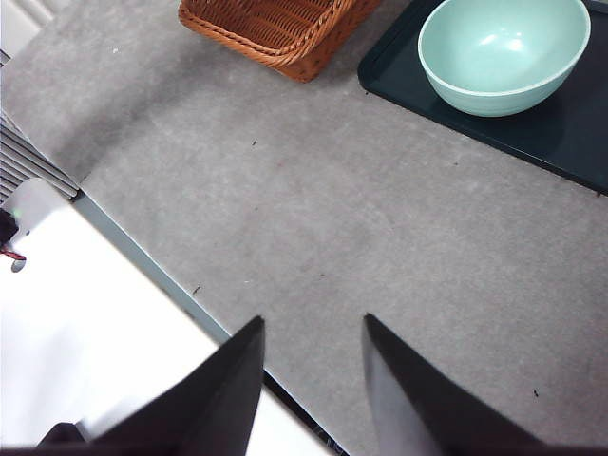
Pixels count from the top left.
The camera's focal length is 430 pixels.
How far to go forward till I'm level with the teal bowl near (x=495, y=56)?
A. 59.9 cm
B. 30.6 cm
B.
How far is the fingertip position from the dark tray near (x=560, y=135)?
A. 30.4 cm
B. 18.3 cm
A.
Move the jaws to point at the teal bowl: how far each way?
A. 16.3 cm to the right / 7.5 cm down
B. 16.3 cm to the right / 7.5 cm up
C. 16.3 cm to the left / 7.5 cm up
D. 16.3 cm to the left / 7.5 cm down
B.
